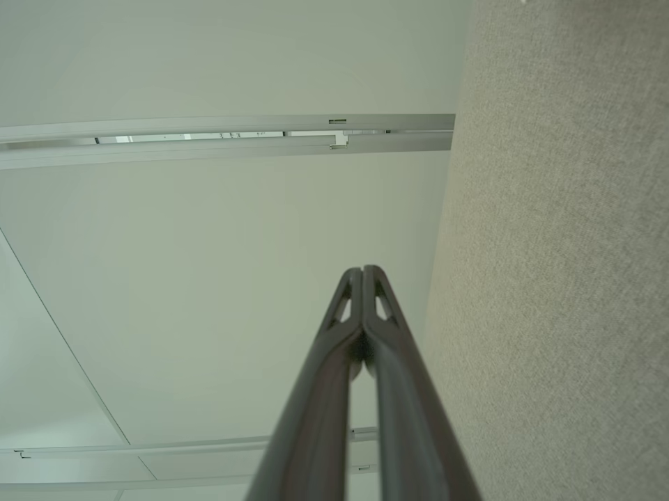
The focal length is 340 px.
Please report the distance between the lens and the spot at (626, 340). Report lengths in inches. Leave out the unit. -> 5.4
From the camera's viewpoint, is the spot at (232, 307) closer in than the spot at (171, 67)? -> nope
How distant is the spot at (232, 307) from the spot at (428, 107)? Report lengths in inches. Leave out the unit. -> 24.5
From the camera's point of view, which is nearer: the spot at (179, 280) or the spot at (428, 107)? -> spot at (428, 107)
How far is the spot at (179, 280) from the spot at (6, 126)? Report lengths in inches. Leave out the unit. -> 16.7
